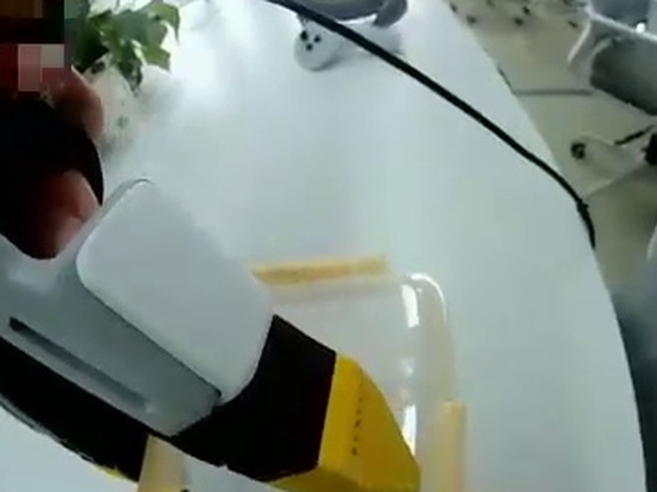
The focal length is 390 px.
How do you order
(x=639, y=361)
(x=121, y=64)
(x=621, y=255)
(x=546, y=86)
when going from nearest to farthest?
(x=639, y=361)
(x=121, y=64)
(x=621, y=255)
(x=546, y=86)

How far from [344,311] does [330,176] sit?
125mm

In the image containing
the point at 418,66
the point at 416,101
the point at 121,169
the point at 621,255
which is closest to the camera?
the point at 416,101

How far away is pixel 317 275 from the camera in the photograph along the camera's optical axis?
0.237 metres

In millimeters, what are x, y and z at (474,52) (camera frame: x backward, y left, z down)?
(-394, -169, -234)

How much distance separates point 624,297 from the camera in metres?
0.177

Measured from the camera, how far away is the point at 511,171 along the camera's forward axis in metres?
0.261

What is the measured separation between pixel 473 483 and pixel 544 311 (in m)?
0.100

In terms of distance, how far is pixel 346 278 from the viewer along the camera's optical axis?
0.235 m

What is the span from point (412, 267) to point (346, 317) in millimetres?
50

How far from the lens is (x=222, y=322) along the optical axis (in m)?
0.053

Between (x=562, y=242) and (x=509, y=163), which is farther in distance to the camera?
(x=509, y=163)

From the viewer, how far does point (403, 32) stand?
47.4 centimetres

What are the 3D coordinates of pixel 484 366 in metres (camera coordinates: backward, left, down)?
(-0.181, -0.080, 0.059)

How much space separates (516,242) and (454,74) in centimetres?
23.1

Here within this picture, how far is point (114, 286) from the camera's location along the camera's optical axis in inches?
1.63

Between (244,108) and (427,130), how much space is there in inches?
8.87

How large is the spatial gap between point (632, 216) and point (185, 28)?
1466mm

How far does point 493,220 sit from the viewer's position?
0.779 feet

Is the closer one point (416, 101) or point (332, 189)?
point (332, 189)

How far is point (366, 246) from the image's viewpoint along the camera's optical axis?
251mm

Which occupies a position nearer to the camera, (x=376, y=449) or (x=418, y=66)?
(x=376, y=449)

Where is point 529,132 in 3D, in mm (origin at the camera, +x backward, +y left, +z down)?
(-284, -165, -101)
